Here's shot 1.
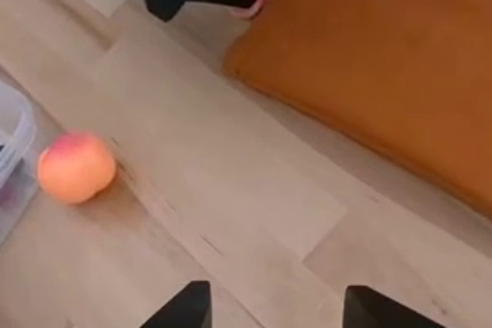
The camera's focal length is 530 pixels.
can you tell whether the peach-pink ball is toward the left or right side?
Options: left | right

left

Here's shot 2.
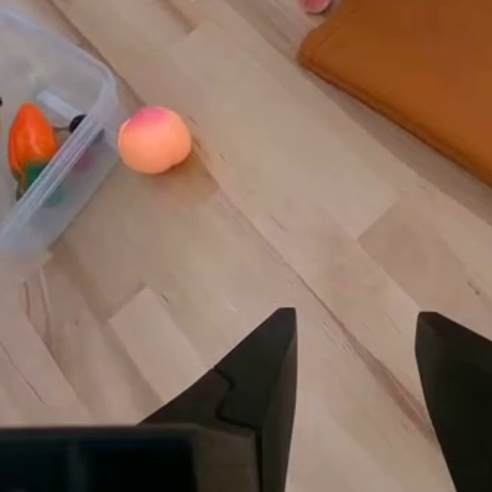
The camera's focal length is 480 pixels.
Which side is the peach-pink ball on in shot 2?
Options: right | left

left

